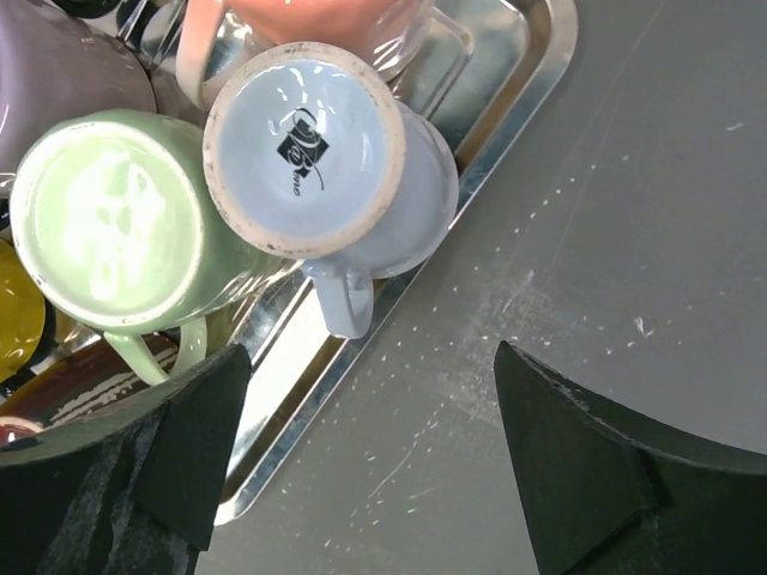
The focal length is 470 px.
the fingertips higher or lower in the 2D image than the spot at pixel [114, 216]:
lower
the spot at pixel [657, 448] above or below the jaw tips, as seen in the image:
below
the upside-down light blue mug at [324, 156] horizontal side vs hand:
left
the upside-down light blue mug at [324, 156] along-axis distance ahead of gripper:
4.9 centimeters
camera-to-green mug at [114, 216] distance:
16.4 centimeters
